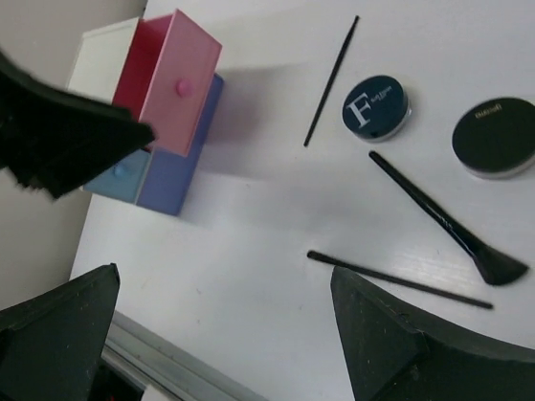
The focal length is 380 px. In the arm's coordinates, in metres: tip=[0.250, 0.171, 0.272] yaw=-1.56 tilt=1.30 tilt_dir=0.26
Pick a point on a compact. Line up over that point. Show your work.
Compact: pixel (493, 138)
Where the gripper would land: (425, 320)
Gap right in the picture: about 0.081 m
Gap up in the picture: about 0.136 m
Picture right, in the arm's axes = (cos(yaw), sin(yaw)) = (cos(-1.56), sin(-1.56)) = (0.011, -1.000)
Picture up, in the arm's axes = (-sin(yaw), cos(yaw)) = (1.000, 0.011)
Move = gap right * picture right + gap up * picture up = 0.081 * (0.011, -1.000) + 0.136 * (1.000, 0.011) = (0.137, -0.080) m
New position = tip + move = (0.250, 0.171) + (0.137, -0.080) = (0.387, 0.091) m
Distance to move = sqrt(0.137^2 + (-0.080)^2) = 0.159 m
Lined up before moving (within 0.02 m)? 0.159 >= 0.02, so no
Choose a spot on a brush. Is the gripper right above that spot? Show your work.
Brush: pixel (500, 270)
Where the gripper would land: (425, 320)
Gap right in the picture: about 0.063 m
Gap up in the picture: about 0.034 m
Picture right, in the arm's axes = (cos(yaw), sin(yaw)) = (cos(-1.56), sin(-1.56)) = (0.011, -1.000)
Picture up, in the arm's axes = (-sin(yaw), cos(yaw)) = (1.000, 0.011)
Move = gap right * picture right + gap up * picture up = 0.063 * (0.011, -1.000) + 0.034 * (1.000, 0.011) = (0.035, -0.063) m
New position = tip + move = (0.250, 0.171) + (0.035, -0.063) = (0.285, 0.108) m
Distance to move = sqrt(0.035^2 + (-0.063)^2) = 0.072 m
Lined up (within 0.02 m)? 0.072 >= 0.02, so no
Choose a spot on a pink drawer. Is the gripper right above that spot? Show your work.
Pink drawer: pixel (172, 59)
Where the gripper would land: (425, 320)
Gap right in the picture: about -0.181 m
Gap up in the picture: about 0.288 m
Picture right, in the arm's axes = (cos(yaw), sin(yaw)) = (cos(-1.56), sin(-1.56)) = (0.011, -1.000)
Picture up, in the arm's axes = (-sin(yaw), cos(yaw)) = (1.000, 0.011)
Move = gap right * picture right + gap up * picture up = -0.181 * (0.011, -1.000) + 0.288 * (1.000, 0.011) = (0.286, 0.184) m
New position = tip + move = (0.250, 0.171) + (0.286, 0.184) = (0.536, 0.355) m
Distance to move = sqrt(0.286^2 + 0.184^2) = 0.340 m
Lined up (within 0.02 m)? 0.340 >= 0.02, so no
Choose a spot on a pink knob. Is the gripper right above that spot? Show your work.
Pink knob: pixel (185, 90)
Where the gripper would land: (425, 320)
Gap right in the picture: about -0.190 m
Gap up in the picture: about 0.268 m
Picture right, in the arm's axes = (cos(yaw), sin(yaw)) = (cos(-1.56), sin(-1.56)) = (0.011, -1.000)
Picture up, in the arm's axes = (-sin(yaw), cos(yaw)) = (1.000, 0.011)
Move = gap right * picture right + gap up * picture up = -0.190 * (0.011, -1.000) + 0.268 * (1.000, 0.011) = (0.266, 0.193) m
New position = tip + move = (0.250, 0.171) + (0.266, 0.193) = (0.516, 0.364) m
Distance to move = sqrt(0.266^2 + 0.193^2) = 0.329 m
Lined up (within 0.02 m)? 0.329 >= 0.02, so no
